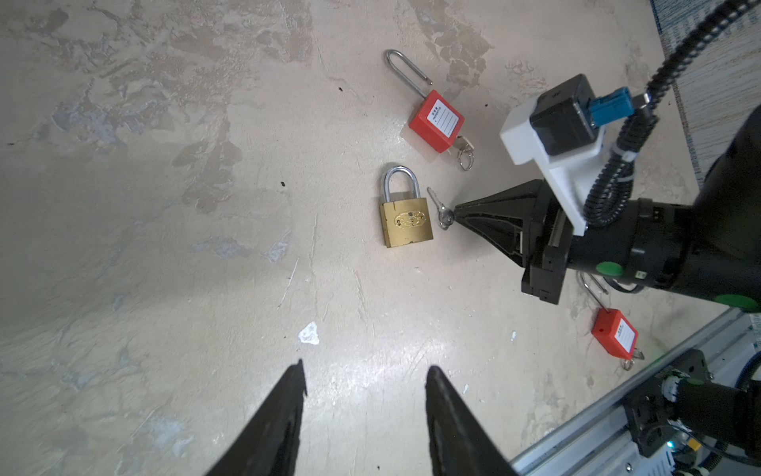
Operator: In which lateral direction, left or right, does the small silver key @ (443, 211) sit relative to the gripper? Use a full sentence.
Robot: To bring the tool in line with the small silver key @ (443, 211), nudge it right.
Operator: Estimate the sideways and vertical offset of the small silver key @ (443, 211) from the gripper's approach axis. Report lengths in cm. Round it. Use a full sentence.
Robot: To center the small silver key @ (443, 211) on the tool axis, the gripper moves 9cm right and 2cm down.
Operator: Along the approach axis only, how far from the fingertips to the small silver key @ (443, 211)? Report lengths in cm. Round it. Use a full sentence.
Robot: The forward distance from the fingertips along the tool axis to the small silver key @ (443, 211) is 20cm.
